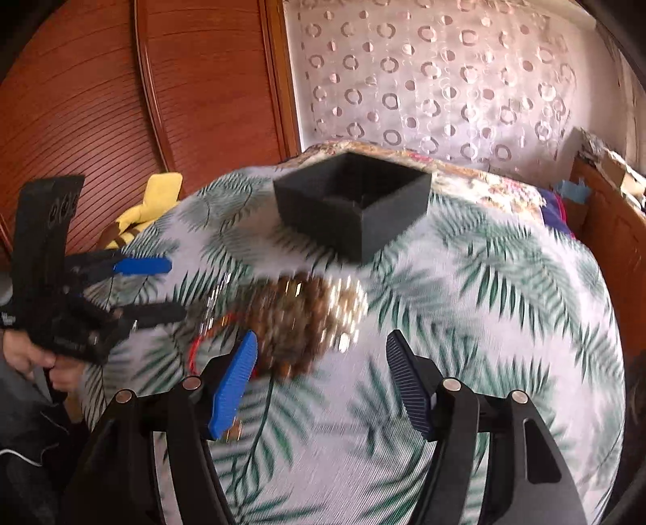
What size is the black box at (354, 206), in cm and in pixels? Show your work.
Physical size ≈ 15.4 cm
Edges: (273, 183), (412, 223)
Size in pixels = √((412 - 273)² + (223 - 183)²) = 145 px
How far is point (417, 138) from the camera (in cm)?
170.3
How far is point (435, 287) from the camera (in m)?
0.199
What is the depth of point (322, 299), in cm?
17.2
